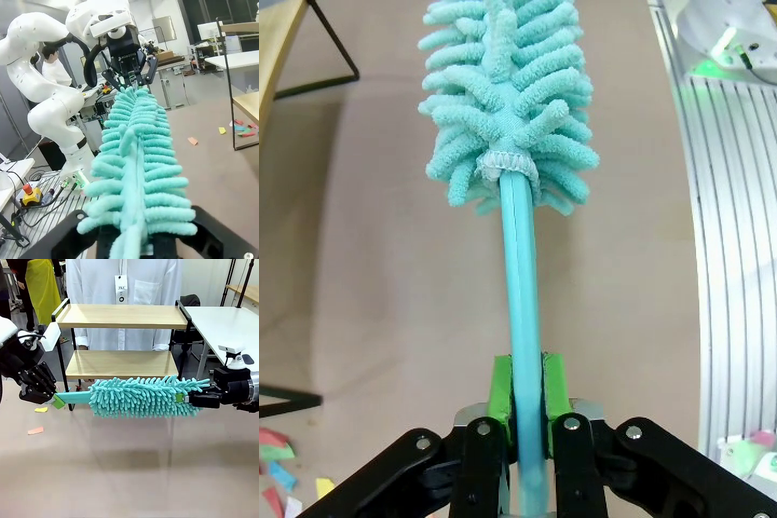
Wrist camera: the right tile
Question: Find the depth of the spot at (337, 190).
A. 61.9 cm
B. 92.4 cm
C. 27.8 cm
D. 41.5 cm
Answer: D

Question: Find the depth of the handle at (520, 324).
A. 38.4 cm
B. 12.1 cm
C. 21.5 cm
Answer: B

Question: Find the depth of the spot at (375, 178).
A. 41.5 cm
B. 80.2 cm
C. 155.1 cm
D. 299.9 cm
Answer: A

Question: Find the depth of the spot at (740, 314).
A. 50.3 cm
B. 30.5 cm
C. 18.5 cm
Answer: A

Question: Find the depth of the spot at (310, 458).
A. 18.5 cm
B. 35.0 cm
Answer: B

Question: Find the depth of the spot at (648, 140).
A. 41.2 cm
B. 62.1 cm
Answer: A

